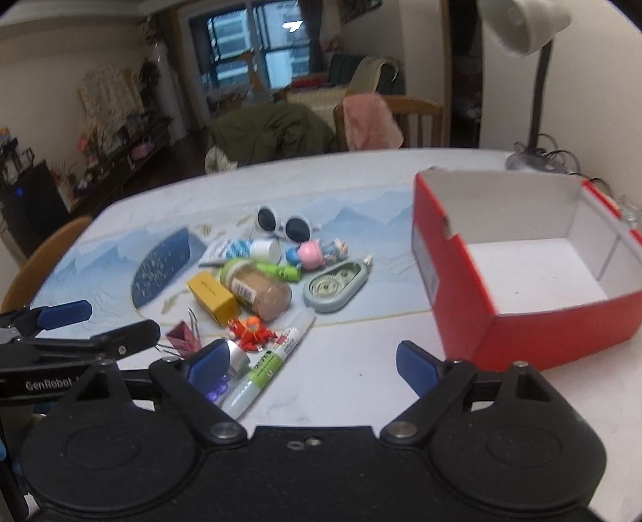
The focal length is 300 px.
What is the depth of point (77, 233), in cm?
61.5
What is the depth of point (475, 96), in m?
2.72
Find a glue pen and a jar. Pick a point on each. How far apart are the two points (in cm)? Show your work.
Glue pen: at (271, 363), depth ≈ 26.8 cm
Jar: at (264, 294), depth ≈ 30.4 cm
Offset across the image ≈ 6.3 cm
Depth offset = 30.4 - 26.8 = 3.6 cm
Straight-line distance = √(offset across the image² + depth offset²) = √(6.3² + 3.6²) = 7.3 cm
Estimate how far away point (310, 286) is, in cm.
33.8
